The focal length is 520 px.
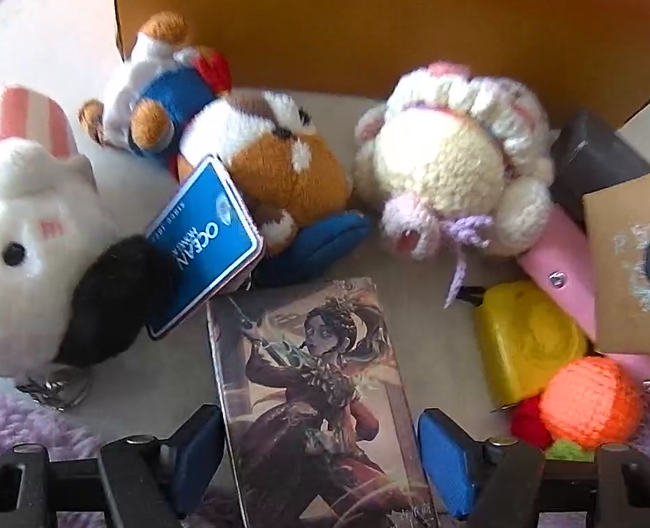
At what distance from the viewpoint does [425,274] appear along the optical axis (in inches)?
7.04

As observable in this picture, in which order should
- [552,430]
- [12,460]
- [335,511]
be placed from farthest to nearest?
[552,430] > [335,511] > [12,460]

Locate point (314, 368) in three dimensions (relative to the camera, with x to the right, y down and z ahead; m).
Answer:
(-0.003, 0.028, 0.134)

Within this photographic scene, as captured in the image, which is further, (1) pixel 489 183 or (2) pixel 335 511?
(1) pixel 489 183

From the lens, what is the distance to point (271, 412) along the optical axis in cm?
12.7

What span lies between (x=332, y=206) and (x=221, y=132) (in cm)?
3.8

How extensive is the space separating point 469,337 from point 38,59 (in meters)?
0.197

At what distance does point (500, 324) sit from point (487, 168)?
52 millimetres

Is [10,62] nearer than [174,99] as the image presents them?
No

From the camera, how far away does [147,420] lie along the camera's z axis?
138mm

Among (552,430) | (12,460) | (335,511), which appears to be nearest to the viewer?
(12,460)

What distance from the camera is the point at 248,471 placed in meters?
0.120

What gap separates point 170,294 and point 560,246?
0.414 feet

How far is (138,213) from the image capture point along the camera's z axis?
16.1 centimetres

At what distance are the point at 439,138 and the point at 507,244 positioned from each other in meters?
0.041

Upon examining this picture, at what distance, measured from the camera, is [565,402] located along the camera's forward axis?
0.144m

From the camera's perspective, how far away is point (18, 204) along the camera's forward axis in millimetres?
101

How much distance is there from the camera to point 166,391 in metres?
0.143

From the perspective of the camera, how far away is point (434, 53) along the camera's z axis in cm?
18.2

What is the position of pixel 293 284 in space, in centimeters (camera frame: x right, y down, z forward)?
(-0.9, 0.6, 14.6)

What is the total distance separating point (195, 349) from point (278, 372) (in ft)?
0.104

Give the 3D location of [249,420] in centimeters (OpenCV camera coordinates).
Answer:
(-1.9, 3.9, 12.5)
